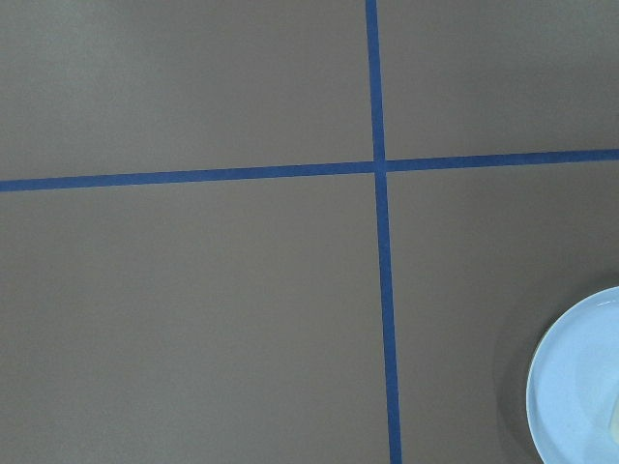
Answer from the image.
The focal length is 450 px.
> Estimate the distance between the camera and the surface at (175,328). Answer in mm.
I'd estimate 390 millimeters.
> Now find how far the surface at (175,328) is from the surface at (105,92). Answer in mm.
Approximately 220 millimeters.
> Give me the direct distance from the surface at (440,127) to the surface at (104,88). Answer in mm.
That's roughly 300 millimeters.
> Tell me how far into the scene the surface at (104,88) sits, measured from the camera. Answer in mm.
Roughly 403 millimeters.
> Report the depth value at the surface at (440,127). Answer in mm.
Looks like 388 millimeters.
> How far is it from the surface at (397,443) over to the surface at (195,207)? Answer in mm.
Looks like 265 millimeters.
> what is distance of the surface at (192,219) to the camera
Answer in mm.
The surface at (192,219) sits about 394 millimeters away.
